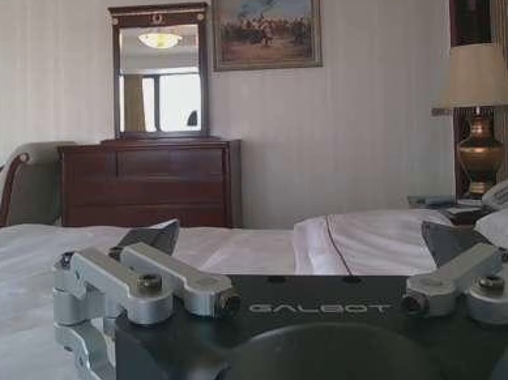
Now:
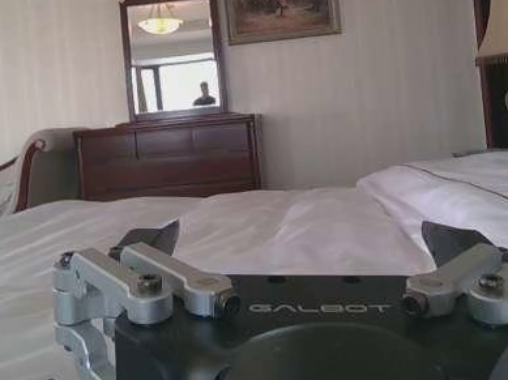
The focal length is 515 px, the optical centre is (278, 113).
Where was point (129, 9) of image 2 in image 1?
[122, 31]
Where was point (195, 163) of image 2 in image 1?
[170, 184]
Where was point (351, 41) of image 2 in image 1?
[331, 74]
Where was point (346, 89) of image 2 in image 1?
[323, 121]
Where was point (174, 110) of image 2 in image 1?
[157, 130]
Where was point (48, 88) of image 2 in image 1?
[40, 100]
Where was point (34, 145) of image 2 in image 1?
[19, 158]
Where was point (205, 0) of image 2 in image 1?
[194, 27]
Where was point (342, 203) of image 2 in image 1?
[257, 253]
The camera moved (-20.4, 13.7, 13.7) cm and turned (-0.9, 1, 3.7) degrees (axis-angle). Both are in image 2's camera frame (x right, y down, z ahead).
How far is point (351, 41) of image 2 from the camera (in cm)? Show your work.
Match in image 1: (331, 74)
Lens distortion: small
With the camera's turn undone = (331, 74) rotated by (0.9, -1, -3.7) degrees = (319, 63)
Disparity in x = 319 - 351 = -32 px
Pixels from centre = 319 - 278 = 41 px
Depth = (focal length * move right - pixels from centre * move ahead) / disparity = (515 * (-20.4) - 41 * 13.7) / (-32) = (-10506 - 561.7) / (-32) = -11067.7 / (-32) = 345.9 cm
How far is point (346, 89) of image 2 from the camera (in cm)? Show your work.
Match in image 1: (323, 121)
Lens distortion: small
With the camera's turn undone = (323, 121) rotated by (0.9, -1, -3.7) degrees = (314, 110)
Disparity in x = 314 - 346 = -32 px
Pixels from centre = 314 - 278 = 36 px
Depth = (focal length * move right - pixels from centre * move ahead) / disparity = (515 * (-20.4) - 36 * 13.7) / (-32) = (-10506 - 493.2) / (-32) = -10999.2 / (-32) = 343.7 cm
